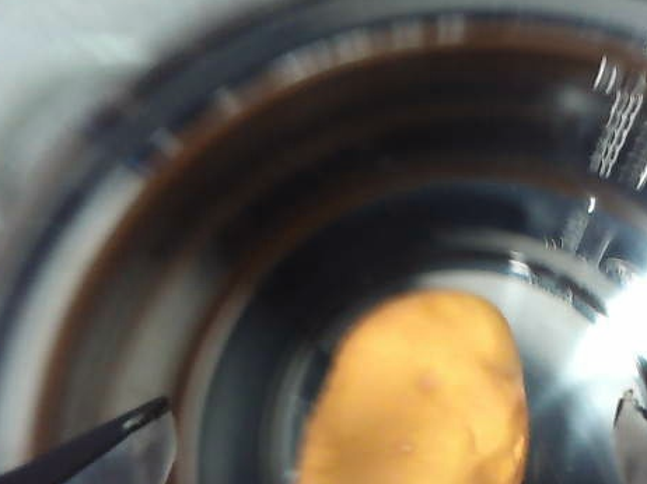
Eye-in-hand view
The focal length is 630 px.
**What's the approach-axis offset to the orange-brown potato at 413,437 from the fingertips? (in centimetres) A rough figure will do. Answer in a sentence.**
In the gripper's forward direction, the gap from the tips to the orange-brown potato at 413,437 measures 1 centimetre.

